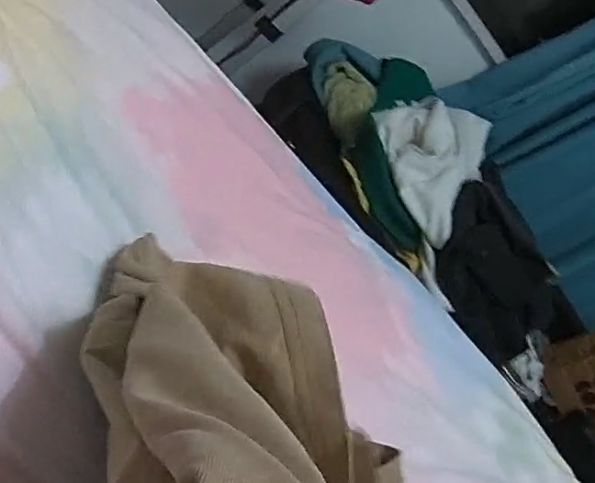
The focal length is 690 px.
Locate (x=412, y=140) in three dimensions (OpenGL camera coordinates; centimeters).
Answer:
(23.8, 21.5, -142.1)

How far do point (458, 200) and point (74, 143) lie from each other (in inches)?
44.12

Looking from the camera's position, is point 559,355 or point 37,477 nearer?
point 37,477

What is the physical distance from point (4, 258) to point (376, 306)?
434 millimetres

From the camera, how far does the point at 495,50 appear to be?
175.0 centimetres

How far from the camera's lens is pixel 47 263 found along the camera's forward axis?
383 mm

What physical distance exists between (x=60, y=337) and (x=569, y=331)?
1.979 m

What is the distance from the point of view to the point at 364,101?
150.6 cm

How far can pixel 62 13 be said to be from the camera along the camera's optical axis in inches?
20.23

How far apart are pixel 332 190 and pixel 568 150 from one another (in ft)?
2.652

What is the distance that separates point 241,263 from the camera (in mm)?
560

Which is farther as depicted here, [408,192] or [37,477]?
[408,192]

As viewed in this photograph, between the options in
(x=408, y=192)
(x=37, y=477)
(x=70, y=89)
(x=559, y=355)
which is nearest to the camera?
(x=37, y=477)

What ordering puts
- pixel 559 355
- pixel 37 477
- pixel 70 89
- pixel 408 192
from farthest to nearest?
pixel 559 355 > pixel 408 192 > pixel 70 89 > pixel 37 477

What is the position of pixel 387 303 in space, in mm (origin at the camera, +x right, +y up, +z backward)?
(96, -66, -733)

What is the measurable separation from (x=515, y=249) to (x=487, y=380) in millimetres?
702

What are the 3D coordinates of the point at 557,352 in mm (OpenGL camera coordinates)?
(794, -316, -1971)

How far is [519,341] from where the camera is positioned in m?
1.503

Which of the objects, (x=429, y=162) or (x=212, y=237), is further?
(x=429, y=162)

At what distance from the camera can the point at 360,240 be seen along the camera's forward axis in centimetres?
76.6

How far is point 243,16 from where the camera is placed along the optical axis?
1.330 m

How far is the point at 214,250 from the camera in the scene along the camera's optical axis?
538 millimetres

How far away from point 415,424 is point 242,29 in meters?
0.910
